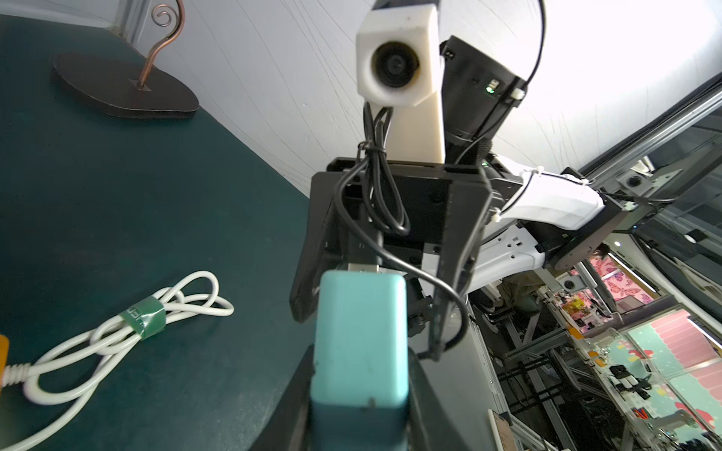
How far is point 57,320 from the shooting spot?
0.228 meters

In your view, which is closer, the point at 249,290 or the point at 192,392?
the point at 192,392

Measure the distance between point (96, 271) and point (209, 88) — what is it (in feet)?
1.624

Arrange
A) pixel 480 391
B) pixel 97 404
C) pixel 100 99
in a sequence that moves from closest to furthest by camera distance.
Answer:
1. pixel 97 404
2. pixel 100 99
3. pixel 480 391

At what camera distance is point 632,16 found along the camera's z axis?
0.499 meters

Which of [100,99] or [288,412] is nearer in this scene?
[288,412]

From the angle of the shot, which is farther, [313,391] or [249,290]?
[249,290]

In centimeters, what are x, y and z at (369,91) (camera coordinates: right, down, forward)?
(0.6, -6.0, 12.8)

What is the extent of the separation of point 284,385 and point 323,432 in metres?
0.319

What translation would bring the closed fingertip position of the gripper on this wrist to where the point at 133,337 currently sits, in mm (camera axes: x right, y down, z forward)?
(-215, 58, 148)

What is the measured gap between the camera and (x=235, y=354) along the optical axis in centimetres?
31.4

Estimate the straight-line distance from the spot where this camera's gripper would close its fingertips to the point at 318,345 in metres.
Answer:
0.029

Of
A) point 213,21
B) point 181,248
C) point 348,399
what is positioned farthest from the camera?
point 213,21

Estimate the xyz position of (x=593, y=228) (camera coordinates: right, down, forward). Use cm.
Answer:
(35.6, 1.5, 37.8)

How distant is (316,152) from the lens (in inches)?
26.38

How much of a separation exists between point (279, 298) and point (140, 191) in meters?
0.245

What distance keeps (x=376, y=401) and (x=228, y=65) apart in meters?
0.713

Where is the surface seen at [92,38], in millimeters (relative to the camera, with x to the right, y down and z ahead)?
(-501, -319, 477)

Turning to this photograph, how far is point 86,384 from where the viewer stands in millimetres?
209

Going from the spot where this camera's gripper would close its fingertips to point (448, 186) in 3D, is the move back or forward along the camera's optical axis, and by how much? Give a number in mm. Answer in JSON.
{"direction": "forward", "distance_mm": 47}

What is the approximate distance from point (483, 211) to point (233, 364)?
32.5 cm

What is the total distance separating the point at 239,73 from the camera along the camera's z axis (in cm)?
59.6

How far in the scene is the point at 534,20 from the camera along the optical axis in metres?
0.513

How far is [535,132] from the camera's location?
0.609 m

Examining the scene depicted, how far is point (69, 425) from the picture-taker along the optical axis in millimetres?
200

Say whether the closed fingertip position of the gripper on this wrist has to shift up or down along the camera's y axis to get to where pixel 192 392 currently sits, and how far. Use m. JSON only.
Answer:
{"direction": "down", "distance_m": 0.121}

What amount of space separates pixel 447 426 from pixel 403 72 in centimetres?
12.8
